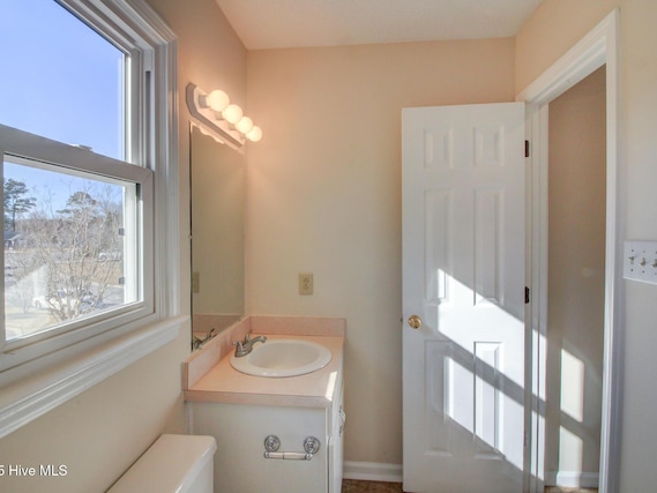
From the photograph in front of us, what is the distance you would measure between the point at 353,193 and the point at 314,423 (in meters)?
1.13

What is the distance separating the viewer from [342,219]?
168 centimetres

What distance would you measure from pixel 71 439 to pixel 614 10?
6.19ft

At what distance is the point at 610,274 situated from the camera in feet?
3.01

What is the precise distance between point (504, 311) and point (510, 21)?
1441mm

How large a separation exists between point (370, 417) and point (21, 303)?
5.29 ft

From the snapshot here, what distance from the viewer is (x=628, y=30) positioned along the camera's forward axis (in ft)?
2.87

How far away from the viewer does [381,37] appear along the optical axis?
5.22ft

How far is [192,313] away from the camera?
1.17 metres

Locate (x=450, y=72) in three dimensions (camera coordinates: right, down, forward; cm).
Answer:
(67, -95, 162)

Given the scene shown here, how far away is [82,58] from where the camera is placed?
30.8 inches

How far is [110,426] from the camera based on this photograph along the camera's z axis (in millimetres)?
778

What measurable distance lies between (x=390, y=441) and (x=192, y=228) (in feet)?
5.08

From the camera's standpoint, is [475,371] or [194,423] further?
[475,371]

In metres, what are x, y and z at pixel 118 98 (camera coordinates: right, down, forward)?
(-0.64, -0.45, 0.91)

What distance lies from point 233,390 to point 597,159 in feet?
6.57

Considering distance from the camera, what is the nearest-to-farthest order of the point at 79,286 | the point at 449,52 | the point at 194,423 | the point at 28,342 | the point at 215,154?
the point at 28,342 → the point at 79,286 → the point at 194,423 → the point at 215,154 → the point at 449,52

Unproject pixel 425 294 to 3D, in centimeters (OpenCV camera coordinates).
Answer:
(50, 25, 151)

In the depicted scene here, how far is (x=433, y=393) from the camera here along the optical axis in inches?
59.9

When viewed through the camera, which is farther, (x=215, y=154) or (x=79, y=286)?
(x=215, y=154)

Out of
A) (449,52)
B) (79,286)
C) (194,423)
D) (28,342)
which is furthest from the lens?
(449,52)

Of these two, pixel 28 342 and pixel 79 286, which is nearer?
pixel 28 342

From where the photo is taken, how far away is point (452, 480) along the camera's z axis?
59.1 inches
